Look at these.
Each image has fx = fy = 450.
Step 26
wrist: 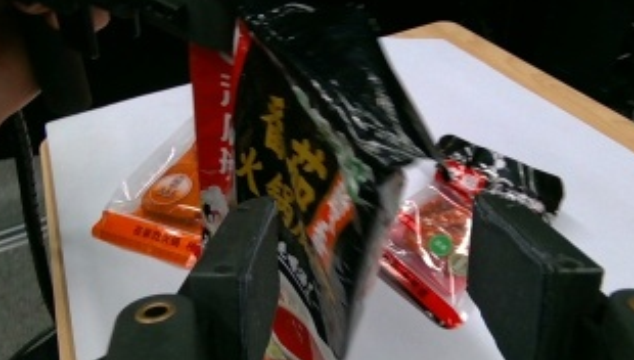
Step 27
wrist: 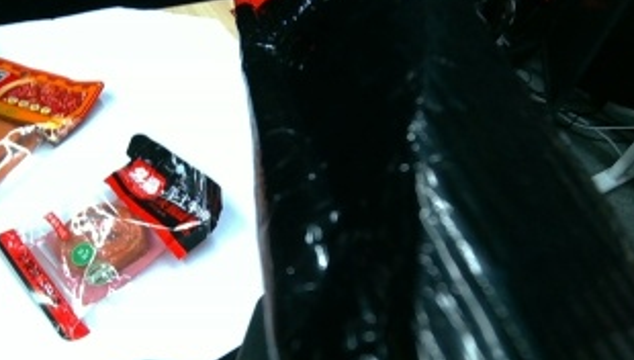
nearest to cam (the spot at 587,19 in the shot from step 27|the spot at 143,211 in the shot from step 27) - the spot at 143,211 in the shot from step 27
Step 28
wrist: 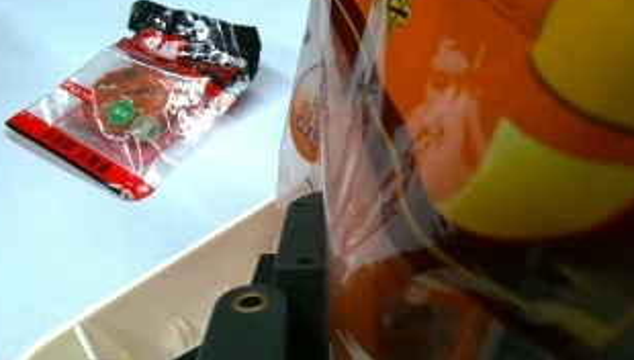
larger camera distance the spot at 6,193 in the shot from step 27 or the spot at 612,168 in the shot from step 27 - the spot at 612,168 in the shot from step 27
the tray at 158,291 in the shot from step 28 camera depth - 18.0 centimetres
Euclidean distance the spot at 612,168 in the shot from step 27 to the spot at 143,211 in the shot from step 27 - 159.3 centimetres
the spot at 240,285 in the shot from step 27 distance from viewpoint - 35.2 centimetres
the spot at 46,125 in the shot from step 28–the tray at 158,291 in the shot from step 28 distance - 17.3 centimetres
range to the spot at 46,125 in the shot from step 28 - 29.0 centimetres
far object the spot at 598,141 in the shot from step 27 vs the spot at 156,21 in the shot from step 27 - the spot at 598,141 in the shot from step 27
